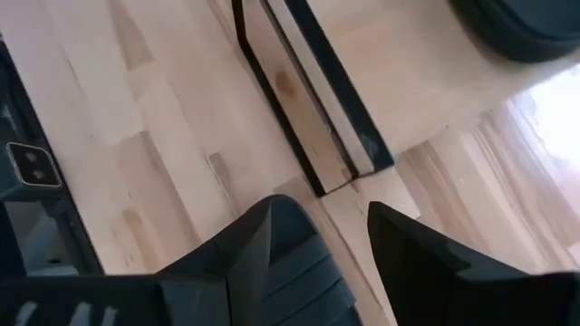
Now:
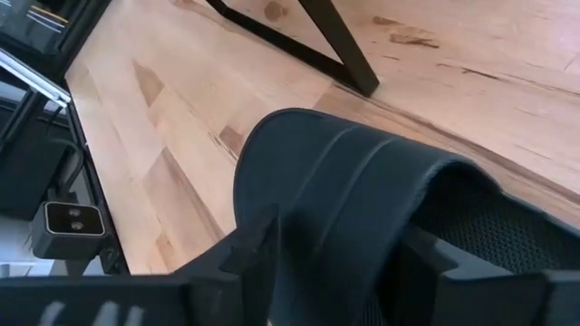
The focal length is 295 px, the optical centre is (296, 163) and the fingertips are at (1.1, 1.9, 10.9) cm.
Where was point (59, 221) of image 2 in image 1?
[25, 169]
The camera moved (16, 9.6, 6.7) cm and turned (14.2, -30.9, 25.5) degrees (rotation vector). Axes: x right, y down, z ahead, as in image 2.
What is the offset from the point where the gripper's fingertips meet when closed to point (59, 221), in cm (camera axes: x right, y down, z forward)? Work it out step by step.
Same point in image 1: (25, 169)
Lens distortion: small
With the camera's turn undone = (25, 169) rotated by (-14.2, 30.9, -25.5) degrees = (259, 298)
Shift in x = 259 − 59 = 200 px
Pixels from centre = 259 − 296 = -37 px
Depth = (focal length × move right − pixels from centre × move ahead) / shift = (295 × 16 − (-37) × 6.7) / 200 = (4720 − (-247.9)) / 200 = 4967.9 / 200 = 24.8 cm
Right of the camera ≈ -20.2 cm
Down from the camera ≈ 5.0 cm
Offset = (right, down, depth) − fingertips = (-20.2, 5.0, 24.8) − (1.1, 1.9, 10.9) = (-21.3, 3.1, 13.9) cm
If I closed now, would that point be between the fingertips? no
